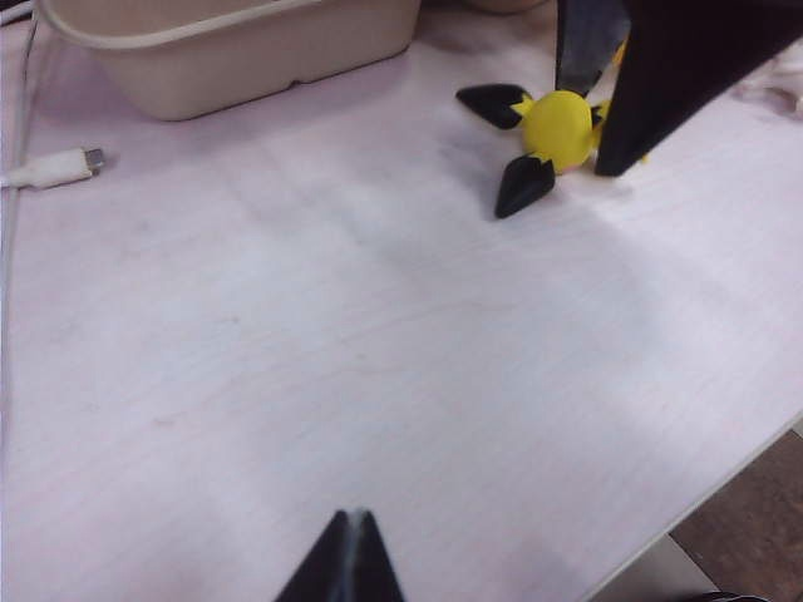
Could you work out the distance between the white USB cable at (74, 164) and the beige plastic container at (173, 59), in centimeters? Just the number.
6.1

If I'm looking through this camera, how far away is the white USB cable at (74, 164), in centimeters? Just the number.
24.1

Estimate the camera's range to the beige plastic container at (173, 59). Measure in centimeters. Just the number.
23.8

